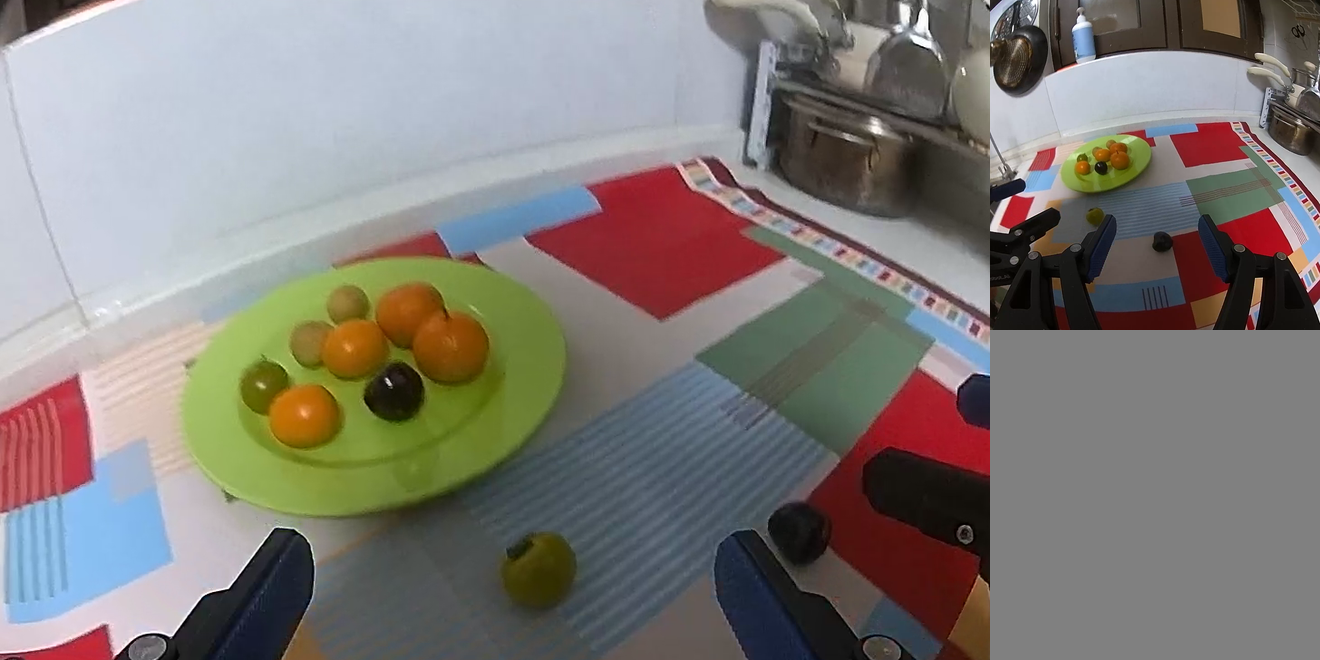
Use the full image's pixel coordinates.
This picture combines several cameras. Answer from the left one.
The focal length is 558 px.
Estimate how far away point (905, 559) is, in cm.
20.4
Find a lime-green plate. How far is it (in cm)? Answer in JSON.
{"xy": [520, 332], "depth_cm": 32.1}
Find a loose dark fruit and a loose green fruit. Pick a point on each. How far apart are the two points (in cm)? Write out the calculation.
Loose dark fruit: at (799, 529), depth ≈ 20.2 cm
Loose green fruit: at (539, 567), depth ≈ 19.5 cm
Difference across the image ≈ 10.8 cm
Depth difference = 20.2 − 19.5 = 0.7 cm
Total distance = √(difference across the image² + depth difference²) = √(10.8² + 0.7²) = 10.8 cm
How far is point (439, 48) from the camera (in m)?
0.361
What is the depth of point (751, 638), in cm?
8.7
